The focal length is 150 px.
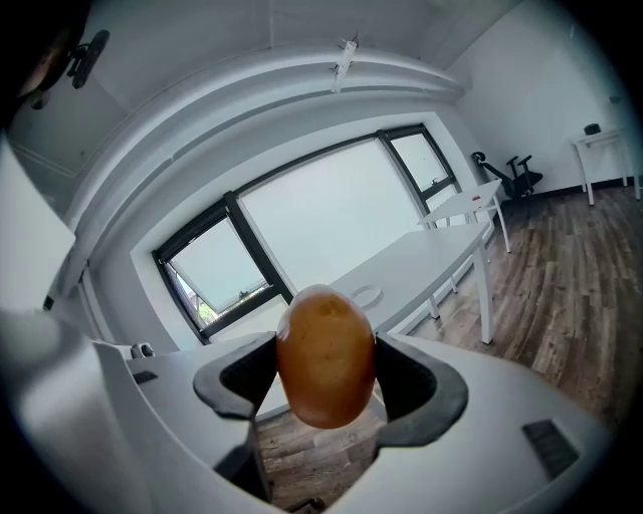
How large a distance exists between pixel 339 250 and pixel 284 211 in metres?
0.581

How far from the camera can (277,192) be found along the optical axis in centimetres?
122.4

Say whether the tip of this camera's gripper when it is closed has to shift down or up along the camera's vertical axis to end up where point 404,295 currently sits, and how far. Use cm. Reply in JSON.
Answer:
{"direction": "down", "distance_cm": 7.0}

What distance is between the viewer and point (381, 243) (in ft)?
4.653

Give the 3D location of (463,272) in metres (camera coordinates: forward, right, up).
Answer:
(1.266, 1.456, -0.178)

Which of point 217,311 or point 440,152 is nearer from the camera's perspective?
point 217,311

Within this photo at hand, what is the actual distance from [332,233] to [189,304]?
146.8 centimetres

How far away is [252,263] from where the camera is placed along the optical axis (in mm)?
1305

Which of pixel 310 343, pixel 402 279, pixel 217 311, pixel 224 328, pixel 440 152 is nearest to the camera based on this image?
pixel 310 343

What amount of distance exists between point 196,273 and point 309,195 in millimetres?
1302

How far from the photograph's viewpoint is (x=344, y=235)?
1.344 meters

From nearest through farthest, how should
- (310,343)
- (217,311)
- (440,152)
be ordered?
(310,343) < (217,311) < (440,152)

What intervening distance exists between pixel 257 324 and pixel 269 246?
69.2 centimetres

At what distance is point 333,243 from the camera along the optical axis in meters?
1.327

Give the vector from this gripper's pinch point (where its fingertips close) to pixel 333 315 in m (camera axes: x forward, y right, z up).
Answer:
(-0.018, 0.012, 0.017)

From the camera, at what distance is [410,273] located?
0.519 meters

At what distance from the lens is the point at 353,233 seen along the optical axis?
1.361 meters

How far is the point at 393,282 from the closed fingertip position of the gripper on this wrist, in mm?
509

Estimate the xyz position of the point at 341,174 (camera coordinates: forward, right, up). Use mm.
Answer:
(1328, 150, 770)

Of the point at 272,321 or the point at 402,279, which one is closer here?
the point at 402,279

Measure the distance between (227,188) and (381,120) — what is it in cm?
151.0

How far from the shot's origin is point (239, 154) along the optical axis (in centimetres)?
83.6

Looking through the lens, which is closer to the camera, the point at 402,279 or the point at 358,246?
the point at 402,279

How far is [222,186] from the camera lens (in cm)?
93.5

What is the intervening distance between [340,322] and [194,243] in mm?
1598

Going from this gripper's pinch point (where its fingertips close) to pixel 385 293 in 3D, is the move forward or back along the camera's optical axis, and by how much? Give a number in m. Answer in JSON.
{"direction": "forward", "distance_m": 0.396}

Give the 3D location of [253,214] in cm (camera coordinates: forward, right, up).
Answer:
(118.9, -60.3, 35.0)
